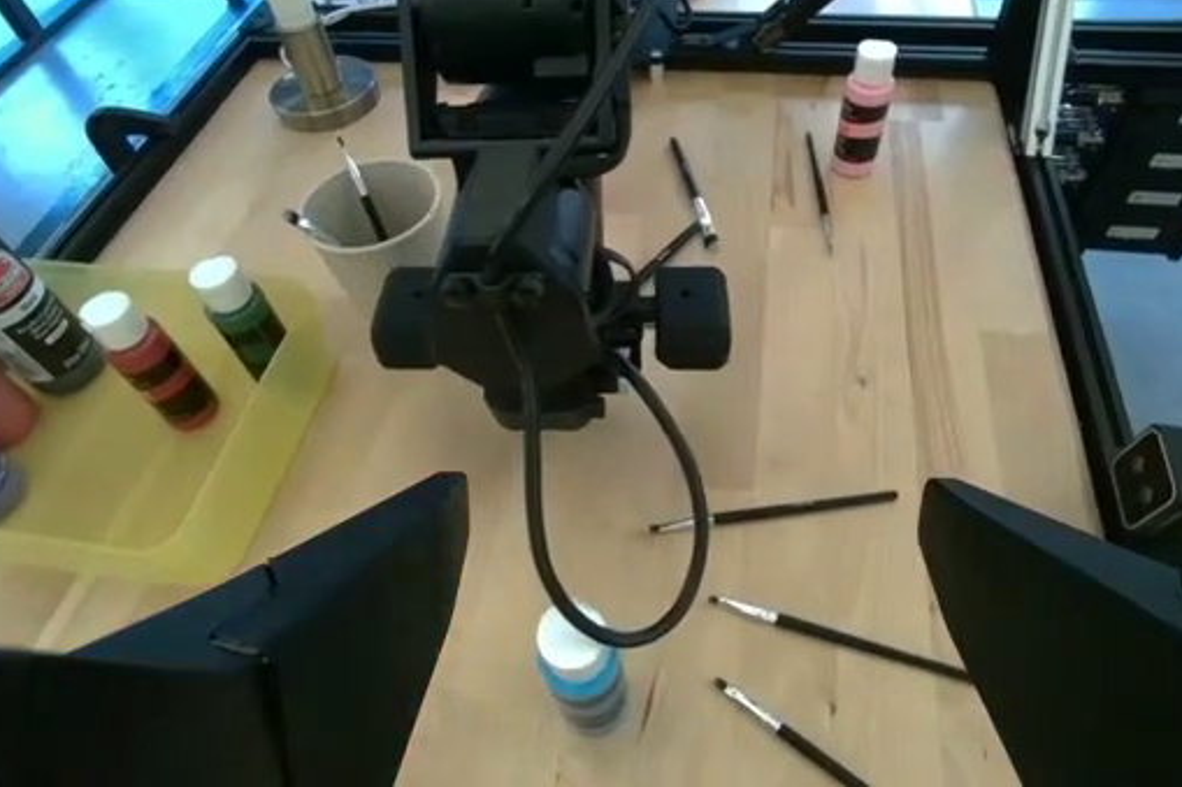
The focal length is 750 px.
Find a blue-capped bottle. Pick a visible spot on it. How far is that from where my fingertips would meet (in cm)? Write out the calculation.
Where the fingertips would meet: pixel (692, 508), depth ≈ 11.0 cm
Blue-capped bottle: pixel (581, 669), depth ≈ 28.3 cm
Ahead = object depth - fingertip depth = 28.3 - 11.0 = 17.3 cm
Right of the fingertips ≈ -2.6 cm
Down from the fingertips ≈ 9.2 cm
Total distance = sqrt(ahead^2 + right^2 + down^2) = sqrt(17.3^2 + (-2.6)^2 + 9.2^2) = 19.8 cm
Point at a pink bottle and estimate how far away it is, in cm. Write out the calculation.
Pixel: (871, 82)
Opposite edges: (848, 174), (882, 39)
Span in pixels = sqrt((882 - 848)^2 + (174 - 39)^2) = 139 px
Physical span ≈ 10.1 cm
Depth = focal length * physical span / span in pixels = 750 * 10.1 / 139 = 54.5 cm
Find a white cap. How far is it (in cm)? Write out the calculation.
Pixel: (221, 284)
Opposite edges: (205, 261), (239, 308)
Span in pixels = sqrt((239 - 205)^2 + (308 - 261)^2) = 58 px
Physical span ≈ 3.2 cm
Depth = focal length * physical span / span in pixels = 750 * 3.2 / 58 = 41.4 cm
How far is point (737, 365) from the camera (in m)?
0.490
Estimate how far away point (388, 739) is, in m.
0.082
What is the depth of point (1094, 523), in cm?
41.1
